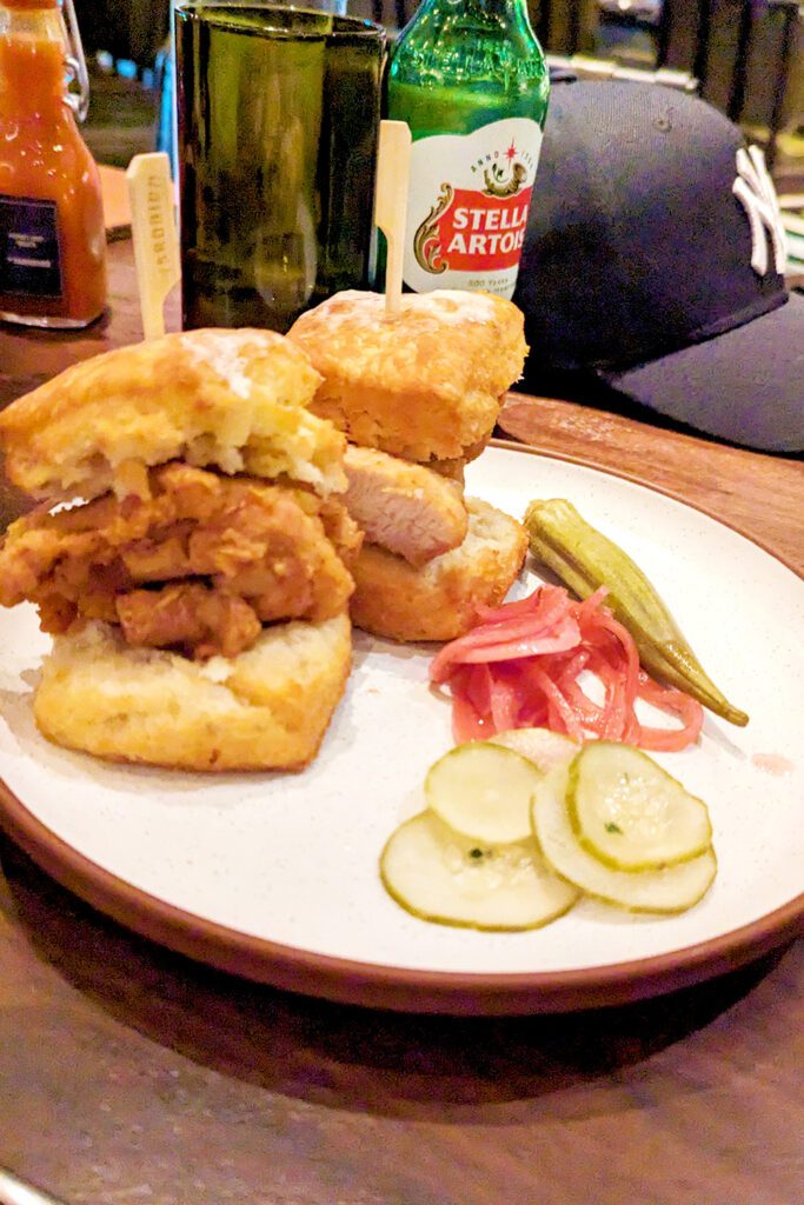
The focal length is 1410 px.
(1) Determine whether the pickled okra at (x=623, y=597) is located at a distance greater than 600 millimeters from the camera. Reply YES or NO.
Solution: NO
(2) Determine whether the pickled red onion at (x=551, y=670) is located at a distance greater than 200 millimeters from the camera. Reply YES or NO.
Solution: YES
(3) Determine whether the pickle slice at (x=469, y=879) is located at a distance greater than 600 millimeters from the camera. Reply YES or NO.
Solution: NO
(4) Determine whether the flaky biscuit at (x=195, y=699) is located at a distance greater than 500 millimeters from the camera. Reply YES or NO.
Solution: NO
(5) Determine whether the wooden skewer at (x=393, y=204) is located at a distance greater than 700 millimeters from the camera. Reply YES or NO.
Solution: NO
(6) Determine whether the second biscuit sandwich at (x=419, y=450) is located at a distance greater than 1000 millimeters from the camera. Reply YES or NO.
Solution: NO
